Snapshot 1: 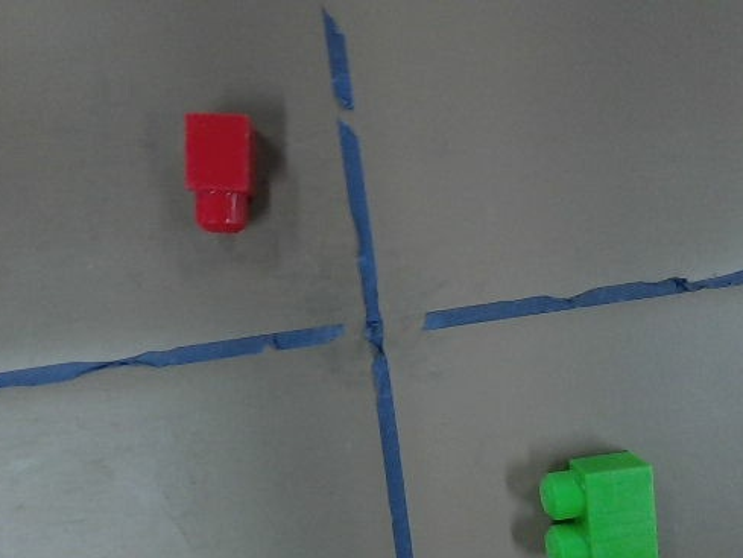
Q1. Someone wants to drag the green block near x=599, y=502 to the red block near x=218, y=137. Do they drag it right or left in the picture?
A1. Left

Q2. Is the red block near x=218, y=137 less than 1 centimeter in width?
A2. No

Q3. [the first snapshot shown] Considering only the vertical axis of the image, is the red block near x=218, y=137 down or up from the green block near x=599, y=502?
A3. Up

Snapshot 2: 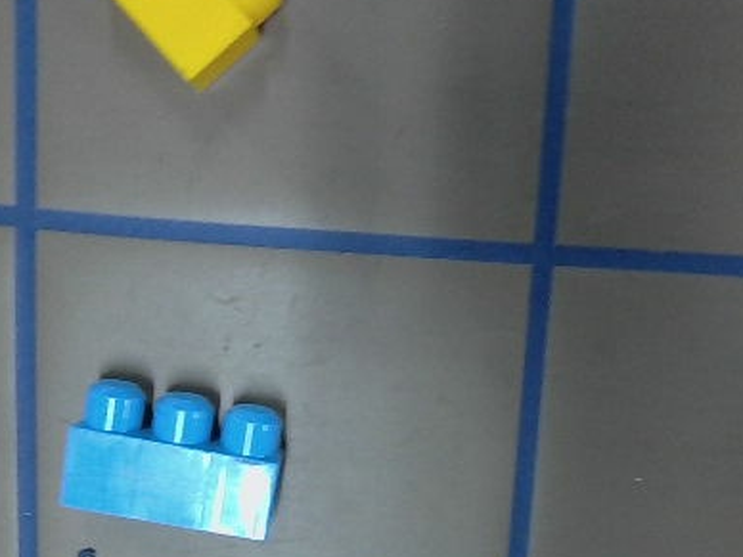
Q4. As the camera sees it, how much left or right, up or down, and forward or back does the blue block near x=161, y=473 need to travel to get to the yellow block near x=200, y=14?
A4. Right: 2.3 centimeters; up: 19.4 centimeters; back: 3.2 centimeters

